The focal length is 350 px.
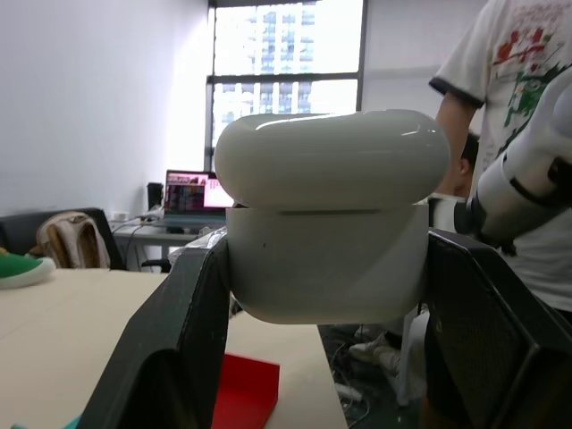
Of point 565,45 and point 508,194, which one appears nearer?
point 508,194

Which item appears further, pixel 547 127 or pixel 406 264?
pixel 547 127

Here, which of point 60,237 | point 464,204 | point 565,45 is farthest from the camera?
point 60,237

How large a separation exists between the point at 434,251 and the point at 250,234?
0.047 m

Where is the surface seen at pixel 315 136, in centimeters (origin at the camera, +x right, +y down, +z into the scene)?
(0.7, -1.7, 7.5)

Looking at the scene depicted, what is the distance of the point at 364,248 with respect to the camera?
0.283 ft

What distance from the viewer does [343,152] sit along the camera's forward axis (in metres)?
0.074

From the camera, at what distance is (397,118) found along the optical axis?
7.5 cm

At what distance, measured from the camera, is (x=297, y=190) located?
0.078 m

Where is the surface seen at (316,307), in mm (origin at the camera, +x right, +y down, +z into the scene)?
(8, 23, 88)

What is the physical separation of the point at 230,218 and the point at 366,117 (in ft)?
0.141

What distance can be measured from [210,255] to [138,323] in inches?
0.93

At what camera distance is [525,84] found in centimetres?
62.9

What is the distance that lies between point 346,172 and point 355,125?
0.033 ft

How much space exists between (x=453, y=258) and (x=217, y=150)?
2.33 inches

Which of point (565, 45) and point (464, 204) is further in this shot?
point (565, 45)

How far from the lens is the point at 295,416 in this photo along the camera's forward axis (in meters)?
0.314

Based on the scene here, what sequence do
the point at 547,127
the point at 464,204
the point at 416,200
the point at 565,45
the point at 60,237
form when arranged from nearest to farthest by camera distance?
the point at 416,200
the point at 547,127
the point at 464,204
the point at 565,45
the point at 60,237

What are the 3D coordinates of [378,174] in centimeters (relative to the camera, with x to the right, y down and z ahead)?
(2.0, -0.9, 7.5)

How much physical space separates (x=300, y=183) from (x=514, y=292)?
0.046 meters

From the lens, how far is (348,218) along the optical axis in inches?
3.36

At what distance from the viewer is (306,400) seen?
0.338 m

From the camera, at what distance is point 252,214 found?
8.8cm
